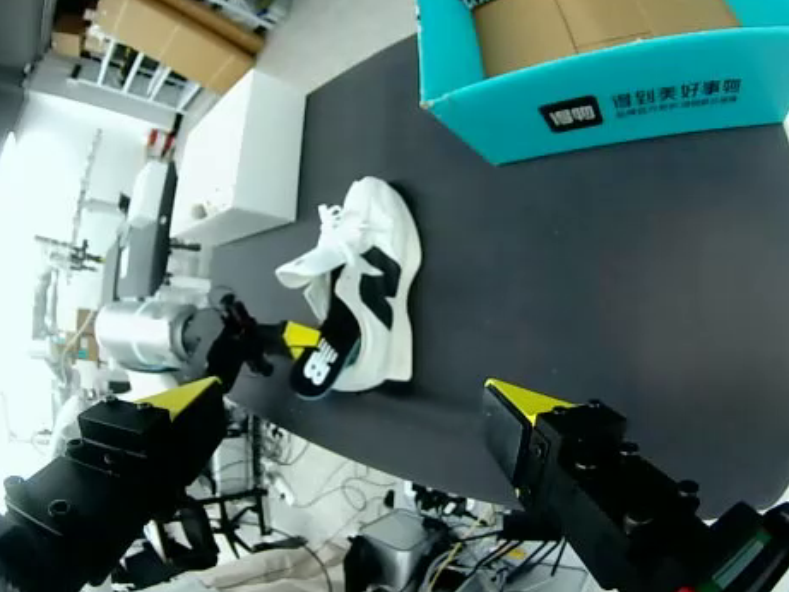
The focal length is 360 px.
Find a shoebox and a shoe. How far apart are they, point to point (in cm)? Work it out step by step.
Shoebox: pixel (601, 12), depth: about 30.5 cm
Shoe: pixel (355, 278), depth: about 42.9 cm
Offset in the image plane: about 46.8 cm
Depth offset = 42.9 - 30.5 = 12.4 cm
Straight-line distance = sqrt(offset in the image plane^2 + depth offset^2) = sqrt(46.8^2 + 12.4^2) = 48.4 cm
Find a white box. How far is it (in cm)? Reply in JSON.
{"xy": [240, 154], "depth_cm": 61.5}
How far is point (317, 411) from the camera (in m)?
0.573
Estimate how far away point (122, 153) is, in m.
4.231
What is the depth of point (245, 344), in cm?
43.9
